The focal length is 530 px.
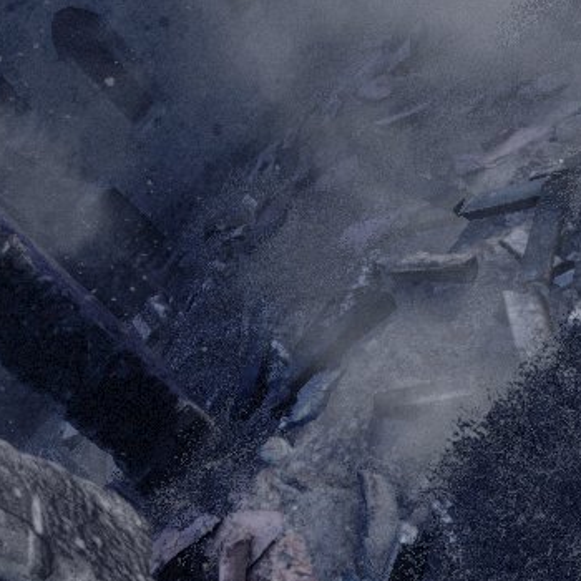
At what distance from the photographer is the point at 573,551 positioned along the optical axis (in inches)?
94.0

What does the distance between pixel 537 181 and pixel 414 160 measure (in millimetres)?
2045

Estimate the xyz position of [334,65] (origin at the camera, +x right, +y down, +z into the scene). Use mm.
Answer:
(861, -4555, 11128)

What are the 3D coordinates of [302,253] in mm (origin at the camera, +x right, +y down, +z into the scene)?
(129, -422, 6251)

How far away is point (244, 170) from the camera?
10164 millimetres

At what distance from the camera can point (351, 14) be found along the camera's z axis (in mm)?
10729

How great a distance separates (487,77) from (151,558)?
20.3 feet

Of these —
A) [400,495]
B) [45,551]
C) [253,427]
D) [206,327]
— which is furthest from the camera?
[206,327]

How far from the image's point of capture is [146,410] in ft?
15.7

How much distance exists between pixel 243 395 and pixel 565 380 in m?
2.88

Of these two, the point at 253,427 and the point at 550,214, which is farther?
the point at 253,427

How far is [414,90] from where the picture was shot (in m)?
7.34

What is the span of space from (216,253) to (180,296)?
0.99 meters

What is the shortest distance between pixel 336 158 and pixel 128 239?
321 centimetres

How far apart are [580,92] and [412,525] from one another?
4636 mm

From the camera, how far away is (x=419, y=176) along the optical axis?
6050mm

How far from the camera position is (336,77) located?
1072 cm

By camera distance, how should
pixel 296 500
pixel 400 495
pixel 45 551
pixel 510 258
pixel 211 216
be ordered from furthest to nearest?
pixel 211 216, pixel 510 258, pixel 296 500, pixel 400 495, pixel 45 551

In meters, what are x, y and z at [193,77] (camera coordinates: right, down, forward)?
(-1.78, -3.83, 9.68)

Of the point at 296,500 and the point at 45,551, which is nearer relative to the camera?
the point at 45,551

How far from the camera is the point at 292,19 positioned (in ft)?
34.5

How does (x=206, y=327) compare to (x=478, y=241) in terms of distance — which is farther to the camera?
(x=206, y=327)

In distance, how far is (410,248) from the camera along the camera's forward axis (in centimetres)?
548
